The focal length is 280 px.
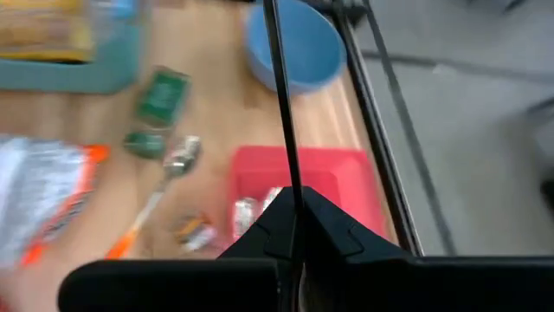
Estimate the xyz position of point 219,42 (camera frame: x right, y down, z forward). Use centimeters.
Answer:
(-8.6, -17.2, 43.5)

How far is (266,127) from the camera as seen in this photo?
1.352 ft

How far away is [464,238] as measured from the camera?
5.641ft

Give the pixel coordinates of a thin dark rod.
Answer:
[281, 103]

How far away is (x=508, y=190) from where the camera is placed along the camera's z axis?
2.008 meters

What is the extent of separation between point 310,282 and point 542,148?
10.332 feet

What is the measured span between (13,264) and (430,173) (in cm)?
198.6

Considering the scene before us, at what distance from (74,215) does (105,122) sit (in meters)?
0.110

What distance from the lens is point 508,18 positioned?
116.35 inches

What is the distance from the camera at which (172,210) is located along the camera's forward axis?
1.076ft

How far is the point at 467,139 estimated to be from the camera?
2047mm

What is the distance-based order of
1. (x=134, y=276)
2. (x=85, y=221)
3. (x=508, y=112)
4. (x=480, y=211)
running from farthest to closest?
(x=508, y=112) → (x=480, y=211) → (x=85, y=221) → (x=134, y=276)

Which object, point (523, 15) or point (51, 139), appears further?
point (523, 15)

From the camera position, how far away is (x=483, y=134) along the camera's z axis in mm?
2130

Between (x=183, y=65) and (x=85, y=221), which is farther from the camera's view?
(x=183, y=65)

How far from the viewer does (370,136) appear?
47.5 centimetres

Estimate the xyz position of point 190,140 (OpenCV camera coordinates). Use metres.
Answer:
(-0.100, -0.016, 0.336)

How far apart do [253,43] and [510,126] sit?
2733mm

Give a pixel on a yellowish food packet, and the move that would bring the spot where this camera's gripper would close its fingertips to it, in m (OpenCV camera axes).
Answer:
(43, 31), offset (-0.249, -0.145, 0.180)
